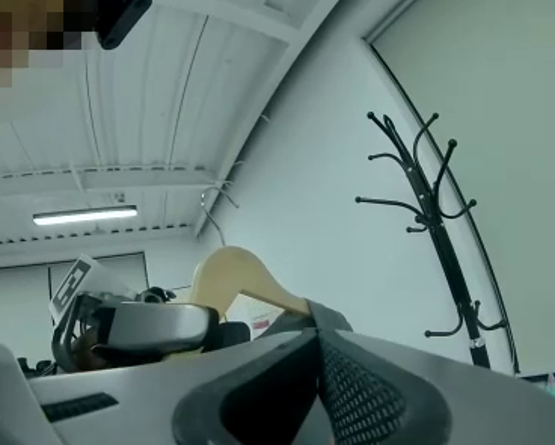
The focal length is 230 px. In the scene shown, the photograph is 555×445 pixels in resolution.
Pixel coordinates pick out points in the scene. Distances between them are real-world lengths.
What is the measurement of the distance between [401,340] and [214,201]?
2956 millimetres

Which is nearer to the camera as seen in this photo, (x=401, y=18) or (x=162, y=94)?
(x=401, y=18)

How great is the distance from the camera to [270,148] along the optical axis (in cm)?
189.7

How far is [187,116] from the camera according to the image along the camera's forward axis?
1.897 m

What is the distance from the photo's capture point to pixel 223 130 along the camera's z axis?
2.176 m

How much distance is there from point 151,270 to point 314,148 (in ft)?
11.802

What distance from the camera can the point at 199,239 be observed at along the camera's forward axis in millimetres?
4249

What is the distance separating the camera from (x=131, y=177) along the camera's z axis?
232.8 cm

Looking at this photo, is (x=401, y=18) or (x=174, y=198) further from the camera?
(x=174, y=198)

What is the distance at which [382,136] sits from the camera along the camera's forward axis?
1.011m

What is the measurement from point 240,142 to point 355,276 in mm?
1598

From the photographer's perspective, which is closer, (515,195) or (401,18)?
(515,195)

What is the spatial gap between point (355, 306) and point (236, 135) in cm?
173.7

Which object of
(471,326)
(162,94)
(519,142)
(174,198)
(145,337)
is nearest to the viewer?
(145,337)

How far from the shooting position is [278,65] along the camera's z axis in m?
1.379

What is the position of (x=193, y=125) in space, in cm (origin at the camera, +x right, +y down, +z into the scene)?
(-80.2, -89.1, 202.5)

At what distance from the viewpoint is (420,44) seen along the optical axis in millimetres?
855

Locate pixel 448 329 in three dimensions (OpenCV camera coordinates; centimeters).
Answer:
(74.9, 49.6, 79.4)

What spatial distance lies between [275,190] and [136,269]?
3.301 meters

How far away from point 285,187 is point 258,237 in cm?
68.8

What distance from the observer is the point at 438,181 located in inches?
20.30

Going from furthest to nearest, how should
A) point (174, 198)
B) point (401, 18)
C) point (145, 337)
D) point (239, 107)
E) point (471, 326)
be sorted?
point (174, 198)
point (239, 107)
point (401, 18)
point (471, 326)
point (145, 337)

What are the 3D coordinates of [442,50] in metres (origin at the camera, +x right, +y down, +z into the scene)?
(0.776, -0.855, 0.765)
